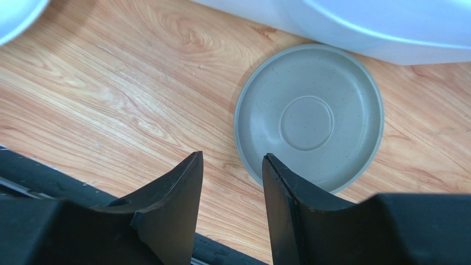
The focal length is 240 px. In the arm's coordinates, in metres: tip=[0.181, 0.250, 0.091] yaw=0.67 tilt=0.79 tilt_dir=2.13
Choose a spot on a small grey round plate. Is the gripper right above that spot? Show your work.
Small grey round plate: pixel (310, 114)
Going straight down, the gripper lands at: (223, 141)
Offset right in the image ≈ 0.085 m
Offset up in the image ≈ 0.026 m
Image right, in the arm's axes = (cos(yaw), sin(yaw)) = (cos(0.67), sin(0.67)) = (0.784, 0.621)
Image up, in the arm's axes = (-sin(yaw), cos(yaw)) = (-0.621, 0.784)
Move = offset right * image right + offset up * image up = 0.085 * (0.784, 0.621) + 0.026 * (-0.621, 0.784) = (0.050, 0.073) m
New position = tip + move = (0.181, 0.250) + (0.050, 0.073) = (0.231, 0.323) m
Distance to move = sqrt(0.050^2 + 0.073^2) = 0.088 m
Lined up (within 0.02 m)? 0.088 >= 0.02, so no
